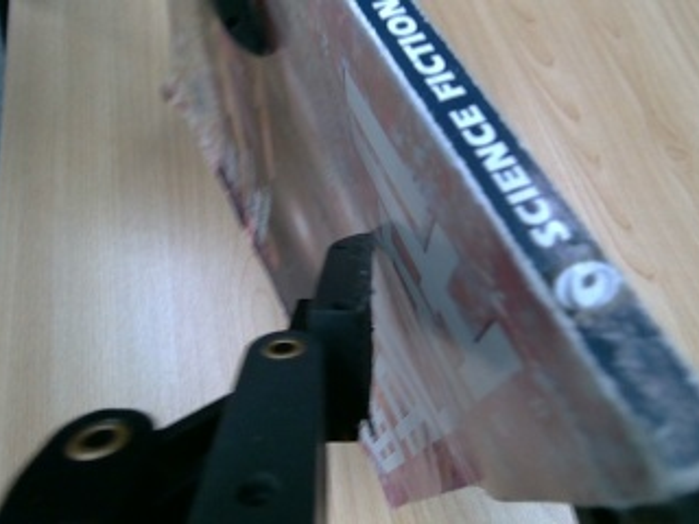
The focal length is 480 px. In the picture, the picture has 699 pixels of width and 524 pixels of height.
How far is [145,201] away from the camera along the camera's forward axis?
0.941 ft

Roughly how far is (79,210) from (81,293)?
5.2cm

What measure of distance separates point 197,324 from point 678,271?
278 mm

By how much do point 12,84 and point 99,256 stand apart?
0.143m

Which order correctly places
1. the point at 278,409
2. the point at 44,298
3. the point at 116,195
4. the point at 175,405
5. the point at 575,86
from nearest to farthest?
the point at 278,409 → the point at 175,405 → the point at 44,298 → the point at 116,195 → the point at 575,86

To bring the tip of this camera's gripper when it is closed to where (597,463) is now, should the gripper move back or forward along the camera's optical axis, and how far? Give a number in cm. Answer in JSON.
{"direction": "back", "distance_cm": 5.5}

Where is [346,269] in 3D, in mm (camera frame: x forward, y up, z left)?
(93, -1, 0)

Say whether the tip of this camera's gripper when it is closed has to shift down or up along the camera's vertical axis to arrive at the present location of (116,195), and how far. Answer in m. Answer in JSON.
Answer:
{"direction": "up", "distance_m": 0.046}

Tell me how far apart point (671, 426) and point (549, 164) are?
27.7cm

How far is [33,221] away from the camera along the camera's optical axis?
0.282 metres

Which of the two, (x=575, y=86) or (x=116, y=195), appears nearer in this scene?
(x=116, y=195)

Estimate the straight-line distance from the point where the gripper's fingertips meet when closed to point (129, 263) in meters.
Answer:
0.212

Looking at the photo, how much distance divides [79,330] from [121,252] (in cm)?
4.7

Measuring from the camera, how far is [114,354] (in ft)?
0.828

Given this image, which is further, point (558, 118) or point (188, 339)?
point (558, 118)

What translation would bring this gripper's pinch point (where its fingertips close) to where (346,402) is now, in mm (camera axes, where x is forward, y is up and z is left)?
(-33, -17, 18)

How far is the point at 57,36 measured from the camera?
33.5 centimetres

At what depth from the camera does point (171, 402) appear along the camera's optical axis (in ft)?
0.797

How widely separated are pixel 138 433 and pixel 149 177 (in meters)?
0.260

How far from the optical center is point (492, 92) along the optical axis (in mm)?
319

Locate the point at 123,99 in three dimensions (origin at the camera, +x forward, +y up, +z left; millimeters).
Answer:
(315, 105, 144)

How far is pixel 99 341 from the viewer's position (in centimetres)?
25.5

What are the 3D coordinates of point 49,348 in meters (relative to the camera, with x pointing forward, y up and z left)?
(0.254, -0.044, 0.153)

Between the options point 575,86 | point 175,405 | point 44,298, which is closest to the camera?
point 175,405

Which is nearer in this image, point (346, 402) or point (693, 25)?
point (346, 402)

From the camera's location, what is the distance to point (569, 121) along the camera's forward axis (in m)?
0.310

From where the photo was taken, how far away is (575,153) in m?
0.300
